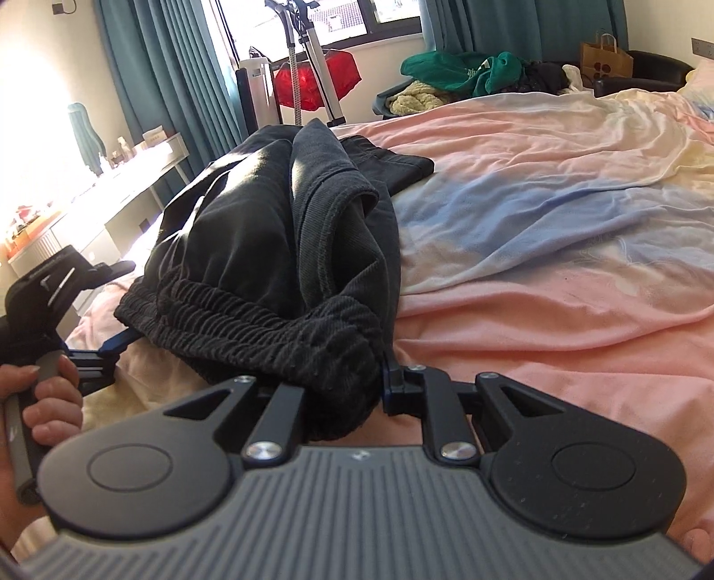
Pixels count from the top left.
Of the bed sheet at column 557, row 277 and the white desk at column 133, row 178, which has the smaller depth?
bed sheet
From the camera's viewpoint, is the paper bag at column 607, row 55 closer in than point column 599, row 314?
nope
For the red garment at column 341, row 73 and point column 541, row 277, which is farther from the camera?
red garment at column 341, row 73
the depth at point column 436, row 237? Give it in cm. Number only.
31.6
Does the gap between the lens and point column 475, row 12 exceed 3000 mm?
nope
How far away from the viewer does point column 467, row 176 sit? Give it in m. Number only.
0.420
